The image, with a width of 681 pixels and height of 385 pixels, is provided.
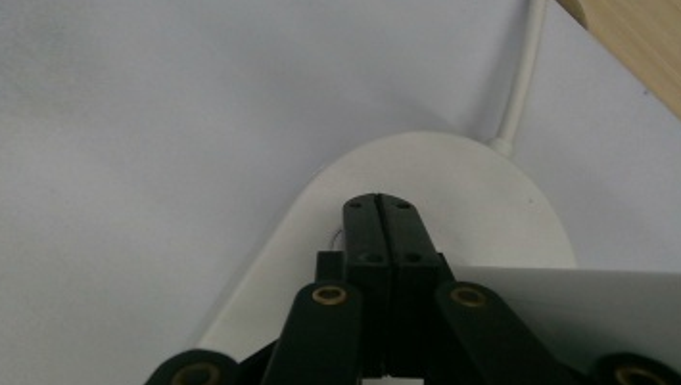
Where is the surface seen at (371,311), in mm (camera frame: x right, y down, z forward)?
(6, 22, 77)

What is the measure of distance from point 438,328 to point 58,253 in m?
0.107

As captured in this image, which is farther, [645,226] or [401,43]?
[645,226]

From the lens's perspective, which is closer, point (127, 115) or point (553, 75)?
point (127, 115)

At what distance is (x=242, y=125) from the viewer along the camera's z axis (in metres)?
0.135

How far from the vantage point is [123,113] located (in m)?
0.125

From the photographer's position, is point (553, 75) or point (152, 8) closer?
point (152, 8)

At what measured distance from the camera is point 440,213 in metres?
0.123

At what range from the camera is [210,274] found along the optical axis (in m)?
0.125

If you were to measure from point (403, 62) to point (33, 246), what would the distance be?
133 millimetres

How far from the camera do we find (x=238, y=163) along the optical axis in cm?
13.3

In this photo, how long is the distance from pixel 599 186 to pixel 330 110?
116mm

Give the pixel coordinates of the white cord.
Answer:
(522, 73)

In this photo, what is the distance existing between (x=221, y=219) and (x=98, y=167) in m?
0.039

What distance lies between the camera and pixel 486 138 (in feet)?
0.524

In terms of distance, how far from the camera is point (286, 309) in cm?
10.2

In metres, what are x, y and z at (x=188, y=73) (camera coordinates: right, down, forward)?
(-0.049, -0.038, 0.133)

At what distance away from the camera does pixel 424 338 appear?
7.7cm
